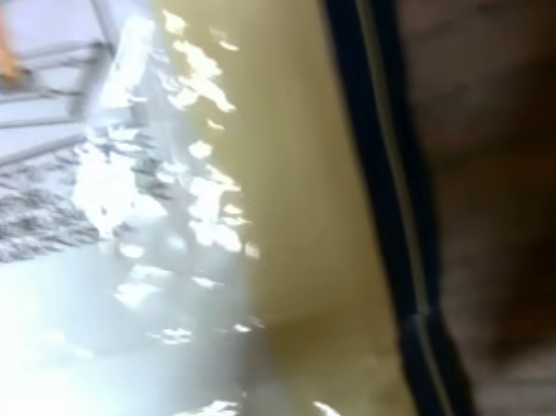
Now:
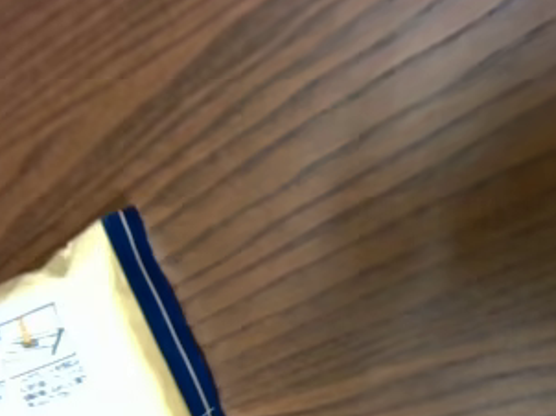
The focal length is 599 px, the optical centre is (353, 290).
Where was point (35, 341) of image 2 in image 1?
[29, 76]
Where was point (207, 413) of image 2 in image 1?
[418, 316]
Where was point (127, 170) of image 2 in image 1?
out of view
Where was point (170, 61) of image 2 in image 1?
out of view
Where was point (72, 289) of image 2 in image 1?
out of view
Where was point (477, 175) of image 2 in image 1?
out of view
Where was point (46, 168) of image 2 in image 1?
out of view
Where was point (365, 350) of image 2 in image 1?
out of view
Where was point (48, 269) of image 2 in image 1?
out of view
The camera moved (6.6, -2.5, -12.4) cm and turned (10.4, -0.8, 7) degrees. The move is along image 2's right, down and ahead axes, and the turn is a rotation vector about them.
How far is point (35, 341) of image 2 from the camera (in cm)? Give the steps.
Match in image 1: (29, 76)
Lens distortion: small
Corrected for the turn = (29, 76) rotated by (-10.4, 0.8, -7) degrees = (36, 231)
Parallax in y = 231 - 341 = -110 px
Pixels from centre = 231 - 290 = -59 px
Depth = (focal length * move down - pixels from centre * move ahead) / parallax = (599 * (-2.5) - (-59) * (-12.4)) / (-110) = (-1497.5 - 731.6) / (-110) = -2229.1 / (-110) = 20.3 cm
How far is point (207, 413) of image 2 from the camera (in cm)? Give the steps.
Match in image 1: (418, 316)
Lens distortion: small
Corrected for the turn = (418, 316) rotated by (-10.4, 0.8, -7) degrees = (438, 418)
Parallax in x = 438 - 207 = 231 px
Pixels from centre = 438 - 353 = 85 px
Depth = (focal length * move right - pixels from centre * move ahead) / parallax = (599 * 6.6 - 85 * (-12.4)) / 231 = (3953.4 - (-1054)) / 231 = 5007.4 / 231 = 21.7 cm
